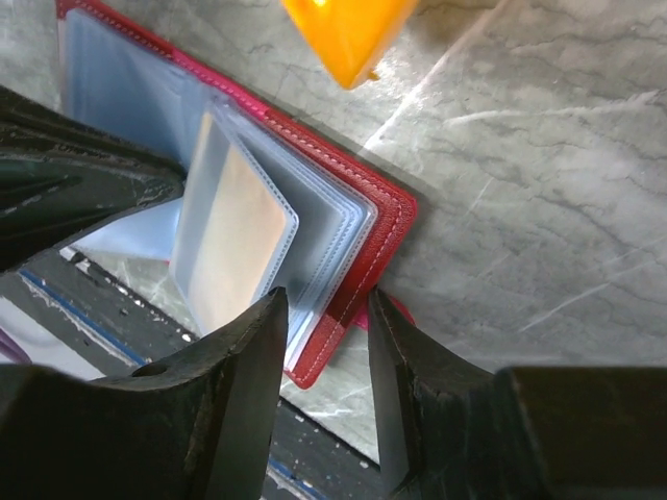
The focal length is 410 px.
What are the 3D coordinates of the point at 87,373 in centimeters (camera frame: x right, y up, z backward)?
(-21.5, -10.6, -34.2)

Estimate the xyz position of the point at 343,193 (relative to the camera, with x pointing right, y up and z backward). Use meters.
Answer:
(0.001, 0.017, -0.130)

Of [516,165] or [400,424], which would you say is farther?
[516,165]

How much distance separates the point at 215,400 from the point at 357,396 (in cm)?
13.1

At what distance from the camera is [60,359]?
14.07 inches

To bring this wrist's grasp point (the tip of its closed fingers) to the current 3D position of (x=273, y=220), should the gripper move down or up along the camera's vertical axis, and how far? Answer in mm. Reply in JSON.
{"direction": "up", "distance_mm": 27}

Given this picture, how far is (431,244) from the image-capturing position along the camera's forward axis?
0.133 m

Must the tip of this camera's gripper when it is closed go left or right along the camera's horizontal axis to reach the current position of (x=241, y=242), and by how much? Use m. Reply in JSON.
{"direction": "left", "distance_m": 0.029}

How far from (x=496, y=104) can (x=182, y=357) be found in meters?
0.097

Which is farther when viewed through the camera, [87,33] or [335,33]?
[87,33]

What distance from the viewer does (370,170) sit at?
130 mm

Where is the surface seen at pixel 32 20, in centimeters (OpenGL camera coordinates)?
(-13.0, 9.6, -17.2)

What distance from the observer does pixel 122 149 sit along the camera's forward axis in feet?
0.483

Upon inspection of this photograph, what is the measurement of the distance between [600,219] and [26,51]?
23.8 centimetres

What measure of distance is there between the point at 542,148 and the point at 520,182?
1.1 centimetres

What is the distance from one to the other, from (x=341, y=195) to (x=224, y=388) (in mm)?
73

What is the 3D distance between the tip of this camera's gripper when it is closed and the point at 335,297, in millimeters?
4

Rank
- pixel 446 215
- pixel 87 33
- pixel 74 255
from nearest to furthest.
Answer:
pixel 446 215 → pixel 87 33 → pixel 74 255

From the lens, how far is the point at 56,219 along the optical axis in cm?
15.1

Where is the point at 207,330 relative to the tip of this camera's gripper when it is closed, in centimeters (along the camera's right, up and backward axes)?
(-5.2, -1.7, -2.5)

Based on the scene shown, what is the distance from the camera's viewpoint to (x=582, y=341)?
0.410ft

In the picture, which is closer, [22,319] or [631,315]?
[631,315]

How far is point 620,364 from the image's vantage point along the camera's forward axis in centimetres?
12.2

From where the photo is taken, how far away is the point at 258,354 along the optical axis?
102mm

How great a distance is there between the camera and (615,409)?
0.103ft

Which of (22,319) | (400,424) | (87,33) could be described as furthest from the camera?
(22,319)
